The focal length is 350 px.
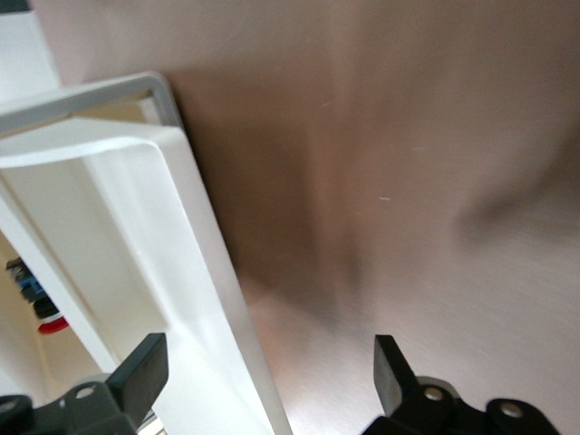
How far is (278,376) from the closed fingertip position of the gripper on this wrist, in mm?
311

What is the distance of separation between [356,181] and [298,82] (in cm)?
6.4

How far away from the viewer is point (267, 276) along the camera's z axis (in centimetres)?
33.8

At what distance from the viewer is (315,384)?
36.6cm

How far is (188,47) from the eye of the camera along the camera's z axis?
10.52 inches

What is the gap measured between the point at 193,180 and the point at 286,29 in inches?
3.72

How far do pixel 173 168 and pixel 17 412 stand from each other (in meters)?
0.103

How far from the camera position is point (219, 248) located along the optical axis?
192mm

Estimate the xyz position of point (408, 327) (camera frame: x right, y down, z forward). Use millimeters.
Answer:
(72, 66, 217)

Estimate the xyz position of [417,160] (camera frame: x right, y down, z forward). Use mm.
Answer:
(57, -28, 161)

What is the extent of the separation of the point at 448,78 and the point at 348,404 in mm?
299

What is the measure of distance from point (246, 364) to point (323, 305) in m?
0.083

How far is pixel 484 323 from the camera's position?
172 mm

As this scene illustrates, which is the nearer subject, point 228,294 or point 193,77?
point 228,294

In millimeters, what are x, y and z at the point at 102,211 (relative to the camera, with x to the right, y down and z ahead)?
(-166, -9, 305)

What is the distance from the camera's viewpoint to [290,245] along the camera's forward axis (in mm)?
280

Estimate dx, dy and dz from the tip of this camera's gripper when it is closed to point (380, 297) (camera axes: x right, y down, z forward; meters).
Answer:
(0.066, -0.013, 0.061)

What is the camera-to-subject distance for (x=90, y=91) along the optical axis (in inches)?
10.57

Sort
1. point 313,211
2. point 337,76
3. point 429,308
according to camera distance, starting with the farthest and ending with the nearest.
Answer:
point 313,211
point 429,308
point 337,76

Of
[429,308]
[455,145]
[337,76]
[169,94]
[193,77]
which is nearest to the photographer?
[455,145]

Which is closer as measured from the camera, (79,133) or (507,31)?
(507,31)

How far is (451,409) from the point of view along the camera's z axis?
99 mm

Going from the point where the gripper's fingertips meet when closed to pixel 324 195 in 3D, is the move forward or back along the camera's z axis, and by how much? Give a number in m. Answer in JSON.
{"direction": "forward", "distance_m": 0.057}

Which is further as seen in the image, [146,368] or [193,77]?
[193,77]

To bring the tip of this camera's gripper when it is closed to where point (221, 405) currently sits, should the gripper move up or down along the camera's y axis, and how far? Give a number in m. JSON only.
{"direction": "down", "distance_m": 0.131}

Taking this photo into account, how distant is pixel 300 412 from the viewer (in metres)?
0.442
